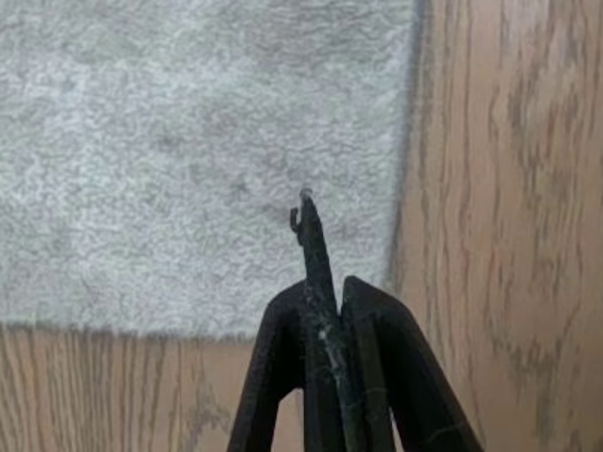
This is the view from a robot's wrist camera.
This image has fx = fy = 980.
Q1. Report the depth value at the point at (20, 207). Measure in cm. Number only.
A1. 46.4

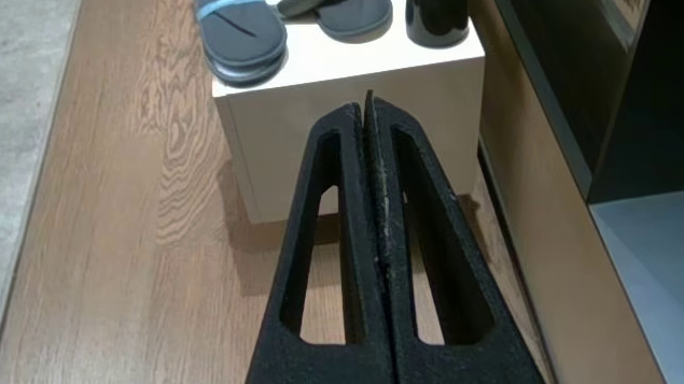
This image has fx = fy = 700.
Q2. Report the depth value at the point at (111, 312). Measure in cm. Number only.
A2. 120.2

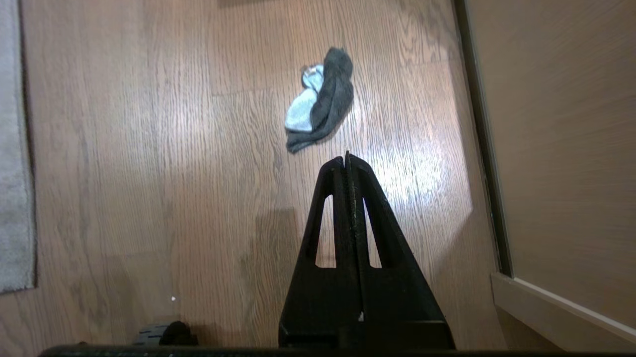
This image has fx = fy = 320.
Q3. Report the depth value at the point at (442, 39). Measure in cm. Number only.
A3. 63.4

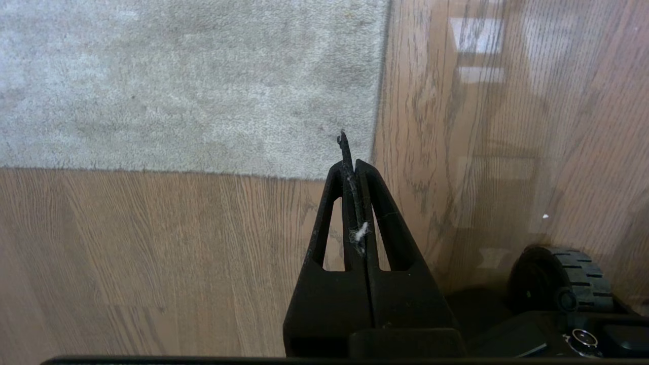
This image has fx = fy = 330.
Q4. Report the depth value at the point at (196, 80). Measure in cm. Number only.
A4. 44.1

